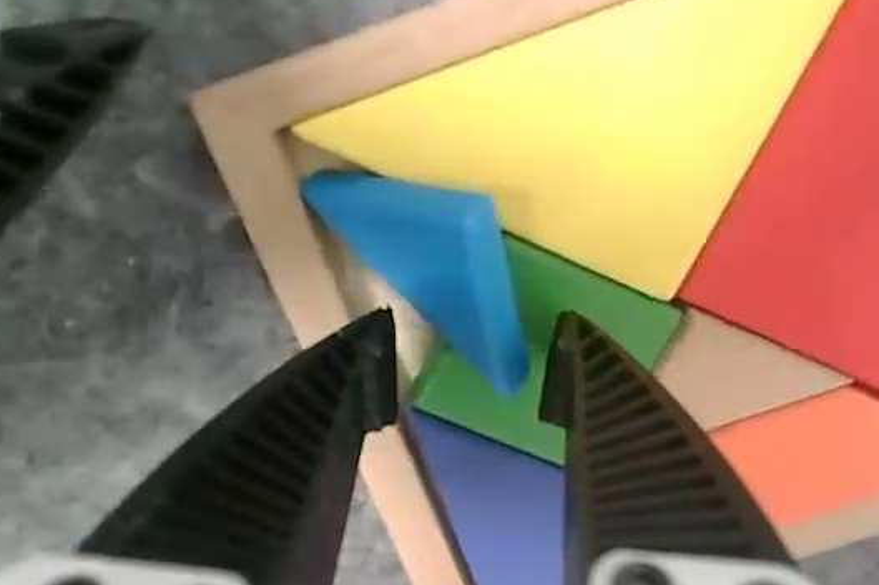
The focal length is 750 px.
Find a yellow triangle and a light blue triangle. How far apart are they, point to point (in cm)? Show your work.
Yellow triangle: pixel (607, 135), depth: about 12.2 cm
Light blue triangle: pixel (426, 256), depth: about 11.8 cm
Difference across the image: about 3.5 cm
Depth difference = 12.2 - 11.8 = 0.4 cm
Distance = sqrt(difference across the image^2 + depth difference^2) = sqrt(3.5^2 + 0.4^2) = 3.5 cm
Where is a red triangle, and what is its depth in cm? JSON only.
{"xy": [839, 200], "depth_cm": 12.6}
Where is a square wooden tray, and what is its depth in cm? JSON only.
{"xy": [243, 135], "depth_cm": 12.2}
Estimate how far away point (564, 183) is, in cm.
12.4
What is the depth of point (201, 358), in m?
0.14
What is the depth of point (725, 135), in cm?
12.2
